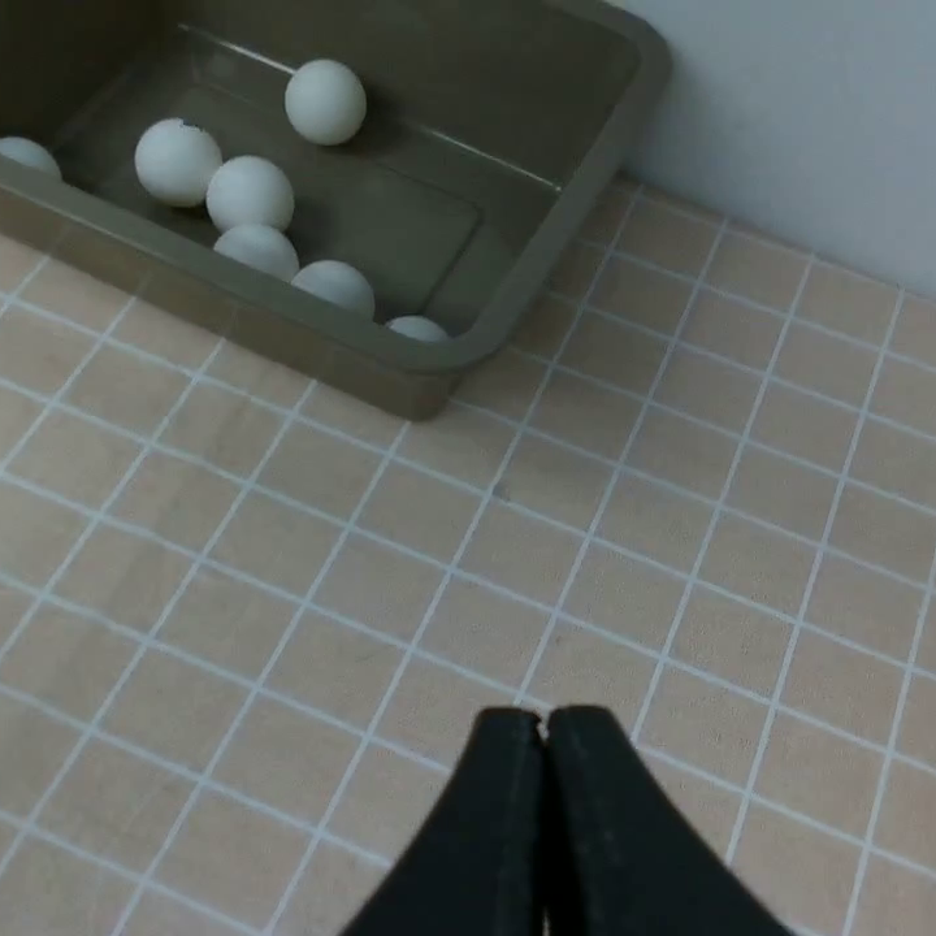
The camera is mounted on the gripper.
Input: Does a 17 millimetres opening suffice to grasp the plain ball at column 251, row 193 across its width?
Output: No.
